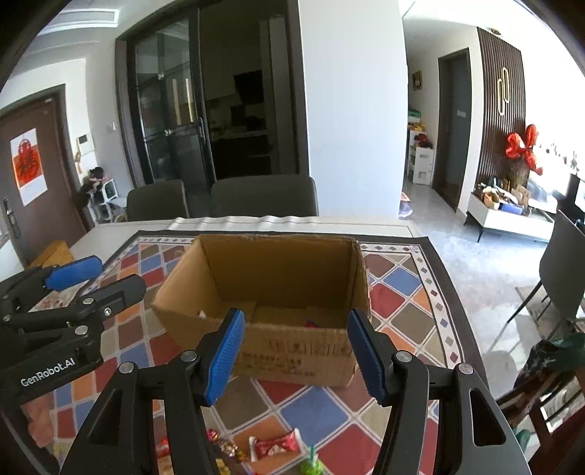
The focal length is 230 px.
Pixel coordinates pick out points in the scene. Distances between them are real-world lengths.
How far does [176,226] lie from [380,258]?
649 mm

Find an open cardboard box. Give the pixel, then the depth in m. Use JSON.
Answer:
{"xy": [293, 358], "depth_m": 0.210}

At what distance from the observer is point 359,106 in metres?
1.04

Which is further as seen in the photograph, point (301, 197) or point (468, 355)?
point (301, 197)

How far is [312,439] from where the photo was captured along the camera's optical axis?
0.20 meters

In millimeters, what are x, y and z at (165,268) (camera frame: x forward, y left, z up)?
(508, 334, -41)

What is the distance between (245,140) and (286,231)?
298.2cm

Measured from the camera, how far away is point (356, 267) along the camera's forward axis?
275mm

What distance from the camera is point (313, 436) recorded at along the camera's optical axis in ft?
0.69

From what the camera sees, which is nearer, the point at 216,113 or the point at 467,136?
the point at 467,136

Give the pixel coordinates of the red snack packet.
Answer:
(313, 323)

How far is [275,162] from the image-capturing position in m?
1.58

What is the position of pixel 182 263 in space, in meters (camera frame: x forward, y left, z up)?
(0.274, 0.152, -0.016)

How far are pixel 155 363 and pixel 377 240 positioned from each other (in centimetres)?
56.0

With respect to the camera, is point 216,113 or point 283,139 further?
point 216,113

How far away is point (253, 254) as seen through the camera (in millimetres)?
321

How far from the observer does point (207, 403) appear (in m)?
0.05

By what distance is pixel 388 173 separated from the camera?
1251mm

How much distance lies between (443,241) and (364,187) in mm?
1077
